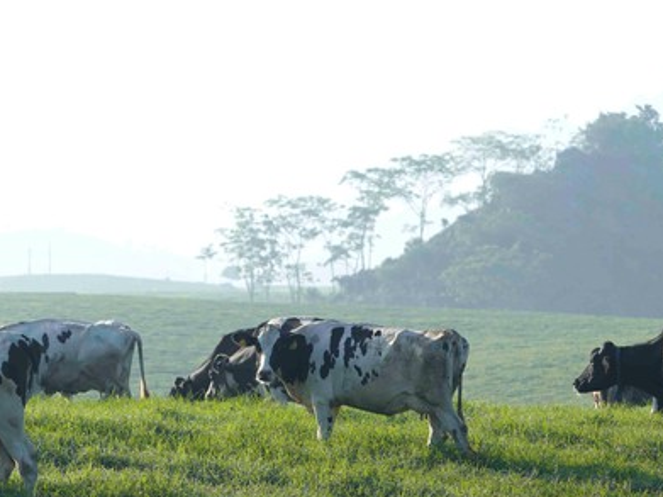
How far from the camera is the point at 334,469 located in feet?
54.9

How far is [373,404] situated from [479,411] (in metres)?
4.65

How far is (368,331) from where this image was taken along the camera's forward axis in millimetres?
19284

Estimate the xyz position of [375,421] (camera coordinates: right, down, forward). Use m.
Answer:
(0.67, 2.62, 20.92)

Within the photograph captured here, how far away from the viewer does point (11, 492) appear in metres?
14.7

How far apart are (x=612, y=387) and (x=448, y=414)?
9.72 metres

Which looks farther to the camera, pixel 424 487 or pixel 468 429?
pixel 468 429

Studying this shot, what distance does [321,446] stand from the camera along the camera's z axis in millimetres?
18082

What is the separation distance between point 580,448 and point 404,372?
259cm

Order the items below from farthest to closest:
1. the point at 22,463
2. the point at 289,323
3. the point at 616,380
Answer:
the point at 616,380 > the point at 289,323 > the point at 22,463

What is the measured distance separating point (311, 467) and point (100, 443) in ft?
9.71

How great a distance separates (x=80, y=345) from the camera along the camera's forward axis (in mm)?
27457

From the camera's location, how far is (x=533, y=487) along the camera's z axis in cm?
1606

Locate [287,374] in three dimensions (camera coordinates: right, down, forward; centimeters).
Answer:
(-63, 179, 1973)

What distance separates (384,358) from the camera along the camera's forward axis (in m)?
18.8

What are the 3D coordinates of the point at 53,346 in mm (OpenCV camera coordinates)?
(-5457, 1932, 27365)

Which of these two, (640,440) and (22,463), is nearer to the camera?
(22,463)

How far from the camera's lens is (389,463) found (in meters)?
17.2

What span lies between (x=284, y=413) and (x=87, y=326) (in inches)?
294

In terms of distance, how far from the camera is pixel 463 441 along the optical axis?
18.0m

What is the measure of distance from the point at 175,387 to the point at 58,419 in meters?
9.90

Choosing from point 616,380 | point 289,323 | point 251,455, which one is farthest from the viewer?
point 616,380

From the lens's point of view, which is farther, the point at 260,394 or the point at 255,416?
the point at 260,394
